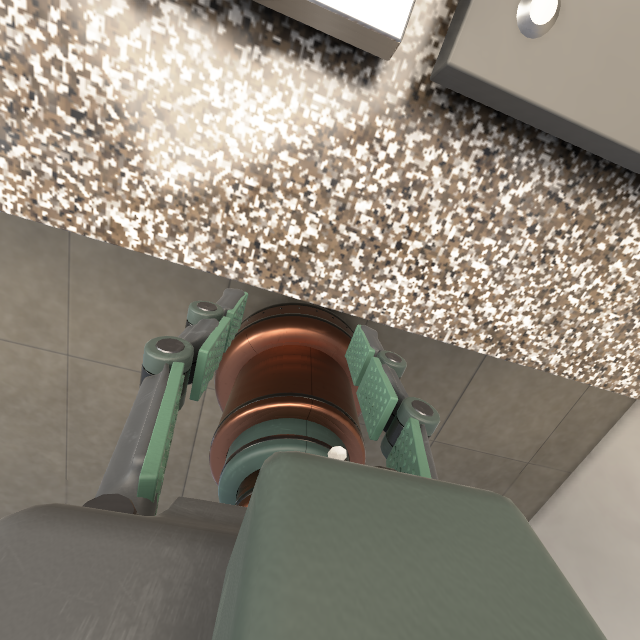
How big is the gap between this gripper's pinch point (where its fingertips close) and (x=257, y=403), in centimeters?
53.6

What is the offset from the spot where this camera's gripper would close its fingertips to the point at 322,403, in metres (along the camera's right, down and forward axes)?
(0.018, 0.176, 0.505)

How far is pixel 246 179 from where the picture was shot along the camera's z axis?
249 mm

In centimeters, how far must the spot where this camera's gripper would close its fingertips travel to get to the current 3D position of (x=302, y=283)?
12.3

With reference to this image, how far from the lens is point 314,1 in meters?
0.170

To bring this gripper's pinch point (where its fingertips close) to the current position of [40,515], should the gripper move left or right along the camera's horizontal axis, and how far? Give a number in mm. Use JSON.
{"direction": "left", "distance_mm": 23}

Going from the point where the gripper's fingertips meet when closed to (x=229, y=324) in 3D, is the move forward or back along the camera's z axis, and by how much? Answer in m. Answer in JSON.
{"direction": "back", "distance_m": 0.028}

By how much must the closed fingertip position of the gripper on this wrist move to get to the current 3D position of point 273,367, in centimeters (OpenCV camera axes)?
(-10.9, 11.3, 61.6)

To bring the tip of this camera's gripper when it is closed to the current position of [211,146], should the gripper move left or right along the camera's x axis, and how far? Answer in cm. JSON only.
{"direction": "left", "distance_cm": 7.4}

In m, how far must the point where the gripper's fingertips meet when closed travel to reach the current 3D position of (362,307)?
0.140

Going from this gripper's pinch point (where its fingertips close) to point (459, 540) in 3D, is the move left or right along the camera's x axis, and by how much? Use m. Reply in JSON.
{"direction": "right", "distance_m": 0.025}

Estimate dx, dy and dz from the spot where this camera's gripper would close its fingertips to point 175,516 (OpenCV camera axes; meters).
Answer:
(-0.010, 0.019, -0.125)

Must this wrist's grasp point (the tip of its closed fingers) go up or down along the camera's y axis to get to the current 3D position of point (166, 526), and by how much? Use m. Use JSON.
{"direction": "down", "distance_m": 0.017}

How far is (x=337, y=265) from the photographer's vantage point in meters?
0.280

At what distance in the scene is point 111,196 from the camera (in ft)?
0.819

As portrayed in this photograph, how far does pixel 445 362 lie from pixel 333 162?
1089mm

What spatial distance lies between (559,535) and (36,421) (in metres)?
2.368

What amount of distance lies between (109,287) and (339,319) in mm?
778

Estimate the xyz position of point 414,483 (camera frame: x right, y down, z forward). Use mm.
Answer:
(10, 18, 33)

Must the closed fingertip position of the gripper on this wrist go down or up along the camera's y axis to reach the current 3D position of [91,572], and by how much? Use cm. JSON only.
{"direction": "down", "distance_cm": 1.7}
